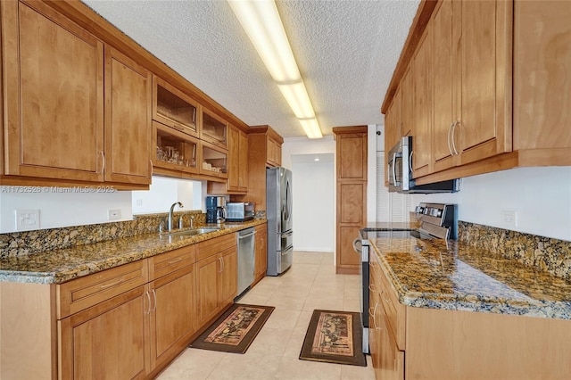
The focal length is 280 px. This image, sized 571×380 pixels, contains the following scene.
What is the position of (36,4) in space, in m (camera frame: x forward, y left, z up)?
(1.45, 1.30, 0.97)

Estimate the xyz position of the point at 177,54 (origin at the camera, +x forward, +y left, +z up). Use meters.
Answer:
(2.19, 0.85, 1.07)

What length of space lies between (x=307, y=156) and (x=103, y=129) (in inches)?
178

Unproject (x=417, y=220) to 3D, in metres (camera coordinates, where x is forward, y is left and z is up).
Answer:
(3.03, -1.44, -0.34)

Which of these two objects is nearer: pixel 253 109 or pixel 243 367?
pixel 243 367

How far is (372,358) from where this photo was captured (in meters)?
2.06

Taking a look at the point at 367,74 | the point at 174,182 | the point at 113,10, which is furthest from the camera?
the point at 174,182

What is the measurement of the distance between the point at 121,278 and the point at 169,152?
1.41 metres

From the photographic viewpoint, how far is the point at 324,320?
2.84 meters

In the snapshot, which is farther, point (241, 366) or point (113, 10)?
point (241, 366)

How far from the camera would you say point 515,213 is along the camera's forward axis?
1432 mm

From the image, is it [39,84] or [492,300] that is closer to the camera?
[492,300]

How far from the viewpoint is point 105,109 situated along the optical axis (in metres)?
1.88

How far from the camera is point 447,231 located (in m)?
2.15

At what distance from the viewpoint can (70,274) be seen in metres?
1.31

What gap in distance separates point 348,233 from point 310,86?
2.62 metres

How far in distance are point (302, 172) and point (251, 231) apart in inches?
120

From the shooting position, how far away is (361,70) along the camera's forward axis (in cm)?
249

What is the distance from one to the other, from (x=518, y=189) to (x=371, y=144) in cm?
316

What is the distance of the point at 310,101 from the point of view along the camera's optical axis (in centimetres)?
334

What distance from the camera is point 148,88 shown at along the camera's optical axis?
2.29 metres

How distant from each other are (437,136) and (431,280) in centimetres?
85

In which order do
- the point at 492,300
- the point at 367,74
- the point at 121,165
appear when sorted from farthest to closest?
the point at 367,74 → the point at 121,165 → the point at 492,300
